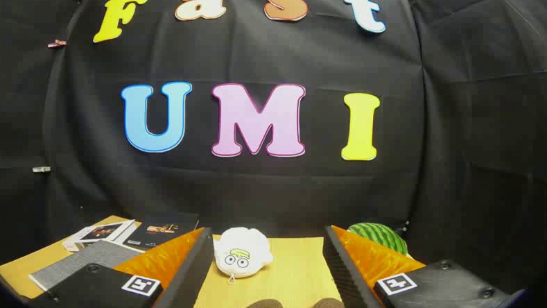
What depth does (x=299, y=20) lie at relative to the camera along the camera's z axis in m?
0.77

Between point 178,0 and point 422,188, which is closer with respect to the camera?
point 178,0

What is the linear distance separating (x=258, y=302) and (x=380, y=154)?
0.80 meters

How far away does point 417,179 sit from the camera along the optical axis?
37.51 inches

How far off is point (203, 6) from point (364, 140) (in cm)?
93.8

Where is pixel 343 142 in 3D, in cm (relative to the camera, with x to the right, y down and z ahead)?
(28.0, -4.6, 87.9)

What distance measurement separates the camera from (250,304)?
41.4 cm

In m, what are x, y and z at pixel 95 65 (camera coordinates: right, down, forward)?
(-0.817, -0.441, 0.723)

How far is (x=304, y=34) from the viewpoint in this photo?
78.7 cm

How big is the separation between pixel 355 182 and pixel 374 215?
0.759ft

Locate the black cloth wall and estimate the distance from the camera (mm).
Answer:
(267,191), 882 mm

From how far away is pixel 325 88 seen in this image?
83.4cm

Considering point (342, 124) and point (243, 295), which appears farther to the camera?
point (342, 124)

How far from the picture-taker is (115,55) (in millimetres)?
728

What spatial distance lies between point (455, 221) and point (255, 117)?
1000 millimetres

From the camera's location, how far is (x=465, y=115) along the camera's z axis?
695 millimetres

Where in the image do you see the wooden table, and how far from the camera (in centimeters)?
[294,271], 56.3 centimeters

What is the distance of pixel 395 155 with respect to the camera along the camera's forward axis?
36.02 inches

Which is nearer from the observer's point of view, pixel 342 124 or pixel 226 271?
pixel 226 271

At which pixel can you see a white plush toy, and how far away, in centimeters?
(242, 254), 52.2 centimeters

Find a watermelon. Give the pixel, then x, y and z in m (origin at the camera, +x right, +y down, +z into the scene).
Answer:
[378, 236], at (0.266, 0.245, 0.501)

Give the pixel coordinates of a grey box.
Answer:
[65, 266]
